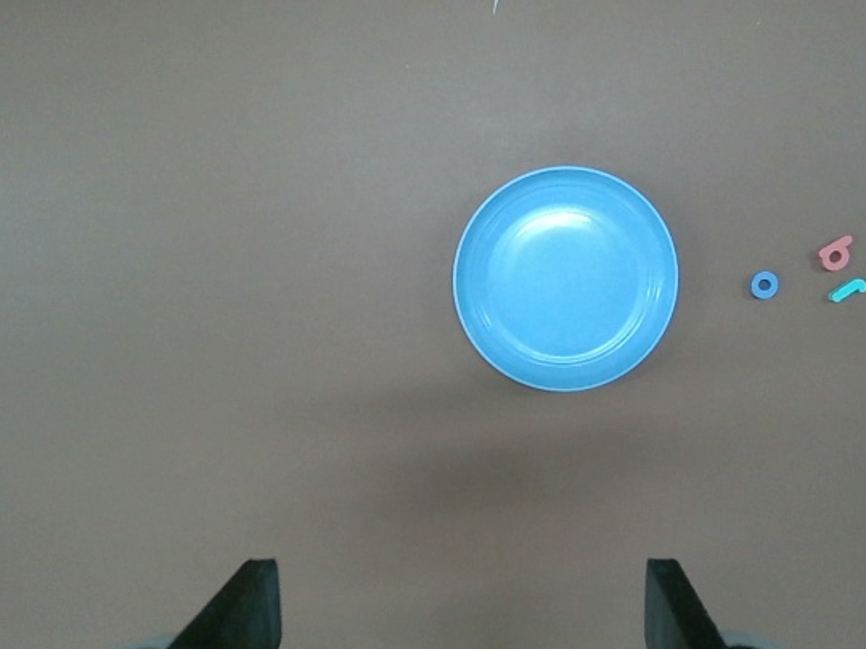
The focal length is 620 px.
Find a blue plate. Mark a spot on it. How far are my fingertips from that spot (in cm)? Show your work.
Where the fingertips would meet: at (464, 573), depth ≈ 16.4 cm
Blue plate: at (564, 281), depth ≈ 56.6 cm
Ahead = object depth − fingertip depth = 56.6 − 16.4 = 40.2 cm
Right of the fingertips ≈ 6.6 cm
Down from the fingertips ≈ -11.3 cm
Distance = √(ahead² + right² + down²) = √(40.2² + 6.6² + (-11.3)²) = 42.3 cm
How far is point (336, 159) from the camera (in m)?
0.554
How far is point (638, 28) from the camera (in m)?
0.535
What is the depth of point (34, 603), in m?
0.623
